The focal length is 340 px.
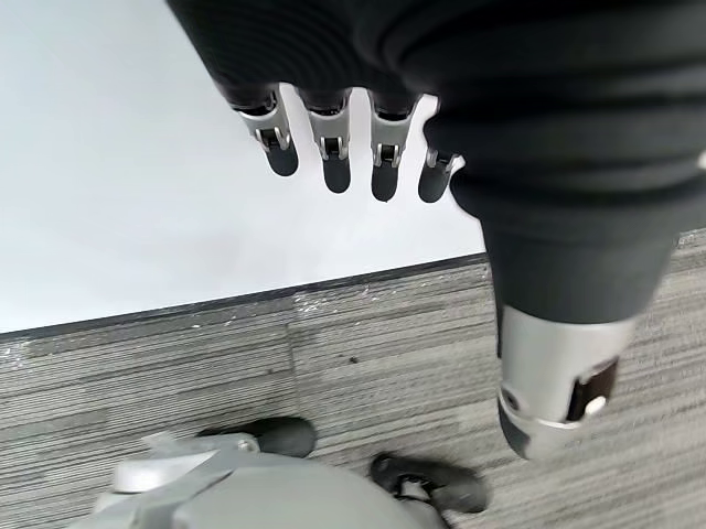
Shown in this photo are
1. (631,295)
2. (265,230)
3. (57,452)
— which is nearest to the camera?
(631,295)

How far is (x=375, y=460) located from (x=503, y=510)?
223mm

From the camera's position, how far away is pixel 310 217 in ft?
0.80

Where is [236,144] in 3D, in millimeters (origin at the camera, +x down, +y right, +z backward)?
(-75, -67, -188)

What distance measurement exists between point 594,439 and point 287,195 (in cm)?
65.9

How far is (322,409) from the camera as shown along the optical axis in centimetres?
53.6

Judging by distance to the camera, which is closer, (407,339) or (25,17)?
(25,17)

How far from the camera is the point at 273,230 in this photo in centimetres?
24.9

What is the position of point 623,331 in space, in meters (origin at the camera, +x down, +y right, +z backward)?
(0.009, 0.052, -0.068)

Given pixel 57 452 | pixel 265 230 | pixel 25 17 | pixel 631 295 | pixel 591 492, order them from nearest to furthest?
pixel 631 295 < pixel 25 17 < pixel 265 230 < pixel 57 452 < pixel 591 492

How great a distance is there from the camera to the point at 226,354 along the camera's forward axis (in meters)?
0.53

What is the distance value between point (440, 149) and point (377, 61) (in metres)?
0.02

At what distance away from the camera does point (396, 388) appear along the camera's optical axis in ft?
1.82

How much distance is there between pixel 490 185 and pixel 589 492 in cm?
72.6

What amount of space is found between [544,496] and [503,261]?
665mm

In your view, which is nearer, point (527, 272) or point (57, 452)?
point (527, 272)

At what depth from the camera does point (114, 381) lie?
1.652 ft

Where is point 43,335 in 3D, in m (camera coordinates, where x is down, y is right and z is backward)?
(0.076, -0.459, -0.499)

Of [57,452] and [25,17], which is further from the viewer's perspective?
[57,452]

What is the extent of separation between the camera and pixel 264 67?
7.3 centimetres

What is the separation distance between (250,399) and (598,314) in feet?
1.75

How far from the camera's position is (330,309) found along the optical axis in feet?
1.84

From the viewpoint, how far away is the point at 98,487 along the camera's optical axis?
18.96 inches
